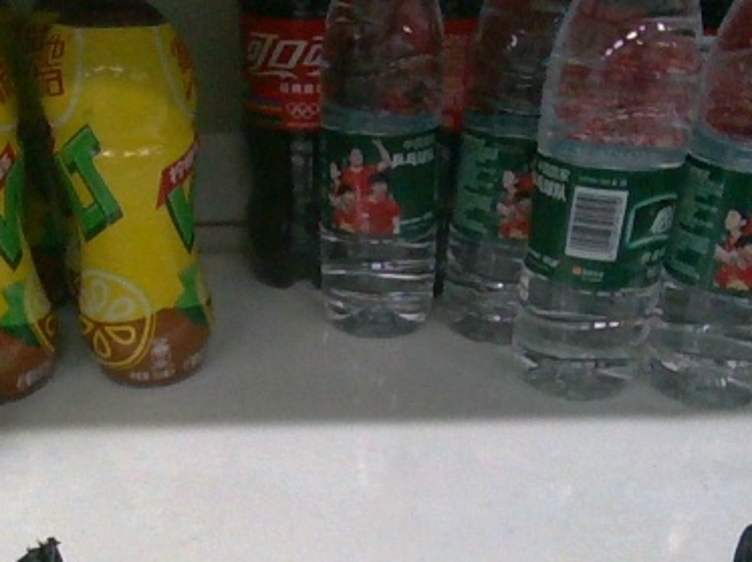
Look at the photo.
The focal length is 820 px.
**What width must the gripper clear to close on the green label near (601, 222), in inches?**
Around 2.3 inches across.

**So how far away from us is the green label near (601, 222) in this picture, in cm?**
The camera is 35.5 centimeters from the green label near (601, 222).

